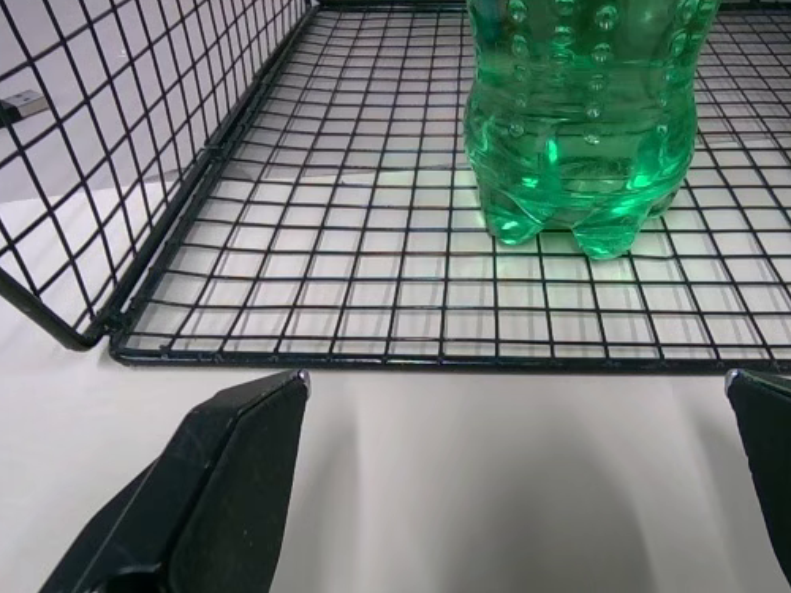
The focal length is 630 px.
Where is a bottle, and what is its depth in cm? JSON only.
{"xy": [581, 106], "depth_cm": 14.3}
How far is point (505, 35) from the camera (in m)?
0.140
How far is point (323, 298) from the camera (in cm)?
17.4
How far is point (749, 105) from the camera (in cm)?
25.6
